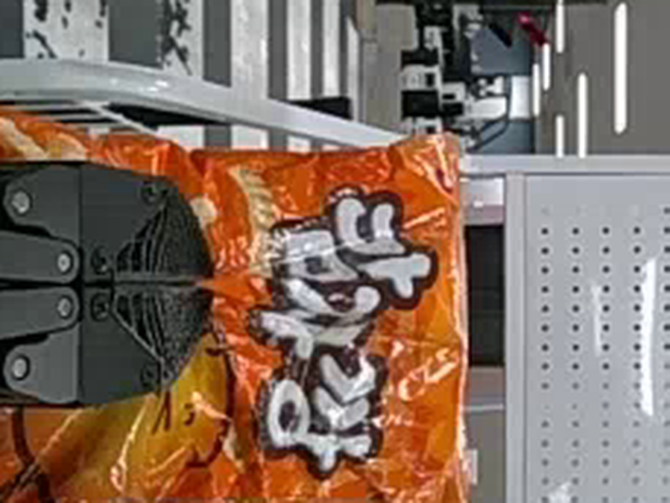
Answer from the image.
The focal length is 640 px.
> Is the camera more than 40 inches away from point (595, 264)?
no
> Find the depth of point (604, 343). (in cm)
The depth is 49.5 centimeters.
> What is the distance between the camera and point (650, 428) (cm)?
Somewhere near 48.5 centimeters.
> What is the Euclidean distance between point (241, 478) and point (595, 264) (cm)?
The distance is about 36.8 centimeters.
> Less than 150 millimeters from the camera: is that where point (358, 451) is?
no
